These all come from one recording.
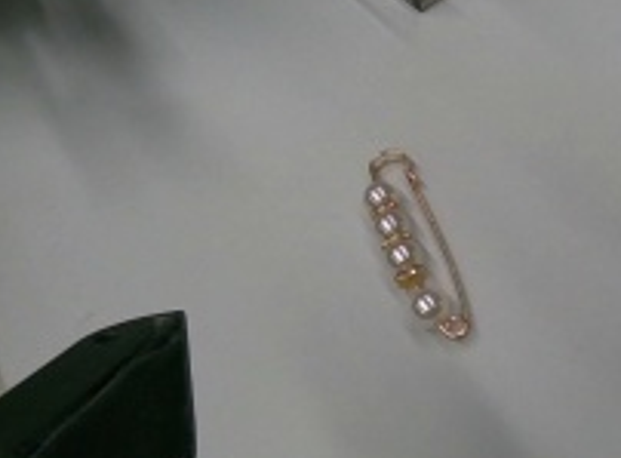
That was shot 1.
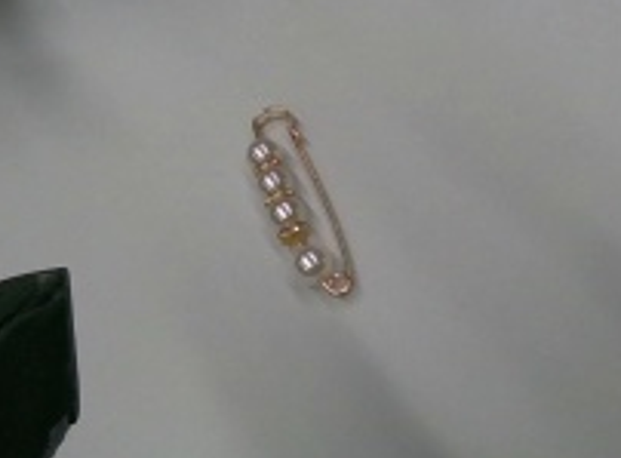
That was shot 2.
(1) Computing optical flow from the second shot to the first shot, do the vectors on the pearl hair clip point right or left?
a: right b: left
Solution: a
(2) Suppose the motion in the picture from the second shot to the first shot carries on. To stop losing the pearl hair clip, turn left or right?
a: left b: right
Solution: b
